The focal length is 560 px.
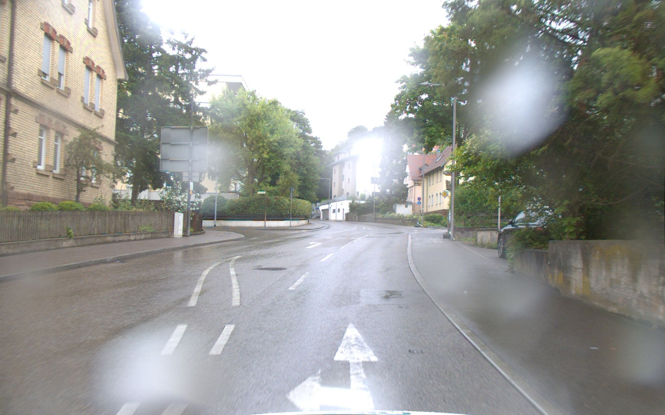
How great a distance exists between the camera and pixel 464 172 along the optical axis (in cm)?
1247

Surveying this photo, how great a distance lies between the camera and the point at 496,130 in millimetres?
10046

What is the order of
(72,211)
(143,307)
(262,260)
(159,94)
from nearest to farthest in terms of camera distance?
(143,307)
(262,260)
(72,211)
(159,94)

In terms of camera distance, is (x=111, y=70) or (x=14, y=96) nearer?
(x=14, y=96)

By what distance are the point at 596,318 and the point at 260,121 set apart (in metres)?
41.8

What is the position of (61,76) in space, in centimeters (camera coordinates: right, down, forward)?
(-1061, -469, 2144)

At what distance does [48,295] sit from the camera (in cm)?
971

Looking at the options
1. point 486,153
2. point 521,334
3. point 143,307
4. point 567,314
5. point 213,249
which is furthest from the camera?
point 213,249

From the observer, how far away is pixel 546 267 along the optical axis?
445 inches

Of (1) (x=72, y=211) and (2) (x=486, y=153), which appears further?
(1) (x=72, y=211)

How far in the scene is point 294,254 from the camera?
62.5 ft

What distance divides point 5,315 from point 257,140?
38.6 m

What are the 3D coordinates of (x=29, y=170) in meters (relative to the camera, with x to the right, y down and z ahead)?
(-10.31, -1.08, 18.71)

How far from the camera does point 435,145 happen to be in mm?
40346

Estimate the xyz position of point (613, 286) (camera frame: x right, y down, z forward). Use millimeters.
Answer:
(4156, 1178, 8430)

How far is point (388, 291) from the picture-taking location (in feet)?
35.0

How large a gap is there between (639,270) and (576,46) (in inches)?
120

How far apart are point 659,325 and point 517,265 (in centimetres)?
651

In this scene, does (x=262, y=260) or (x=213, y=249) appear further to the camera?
(x=213, y=249)

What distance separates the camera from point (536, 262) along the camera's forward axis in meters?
12.1

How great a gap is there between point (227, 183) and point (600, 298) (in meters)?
41.0

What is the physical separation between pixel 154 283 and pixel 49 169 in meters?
11.4

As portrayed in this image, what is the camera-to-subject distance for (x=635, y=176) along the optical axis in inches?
378
